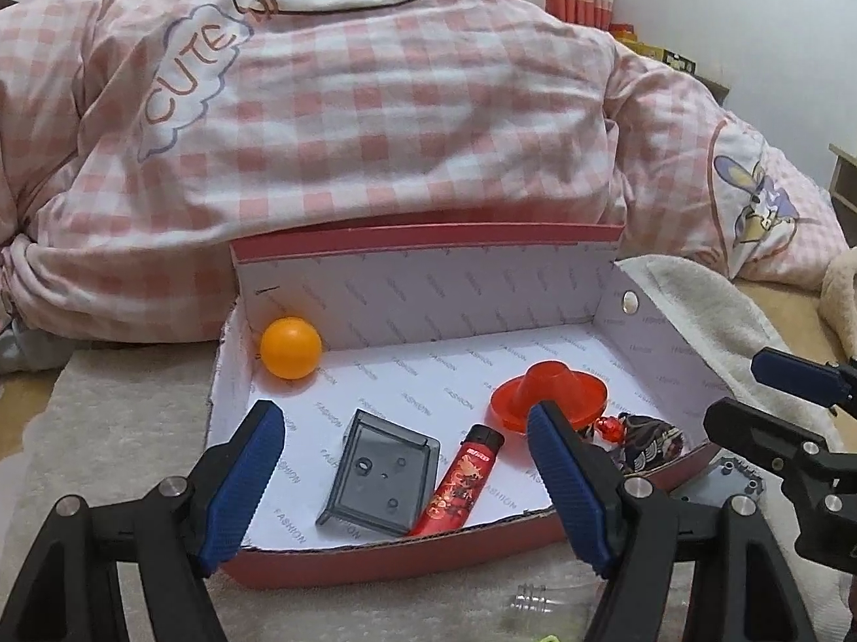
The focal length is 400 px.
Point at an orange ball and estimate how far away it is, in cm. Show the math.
Position in the image: (291, 348)
Edges: (267, 326), (314, 372)
Size in pixels = sqrt((314 - 267)^2 + (372 - 326)^2) = 66 px
True size ≈ 4.1 cm
Depth = focal length * true size / size in pixels = 400 * 4.1 / 66 = 24.8 cm
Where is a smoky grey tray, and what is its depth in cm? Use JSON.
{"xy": [379, 472], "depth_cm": 18.7}
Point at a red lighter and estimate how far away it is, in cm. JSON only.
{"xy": [464, 482], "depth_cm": 17.9}
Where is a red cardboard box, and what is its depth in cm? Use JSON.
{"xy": [396, 563], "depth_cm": 13.5}
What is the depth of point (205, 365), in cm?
25.2
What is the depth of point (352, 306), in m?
0.260
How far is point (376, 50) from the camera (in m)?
0.232
